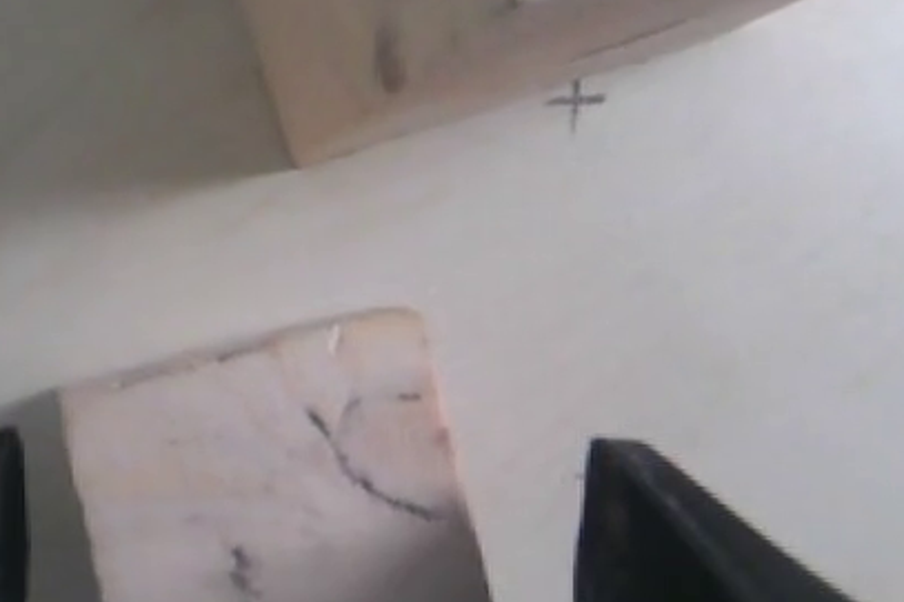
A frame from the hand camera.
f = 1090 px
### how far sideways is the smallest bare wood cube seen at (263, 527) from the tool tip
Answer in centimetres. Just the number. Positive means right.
-0.6

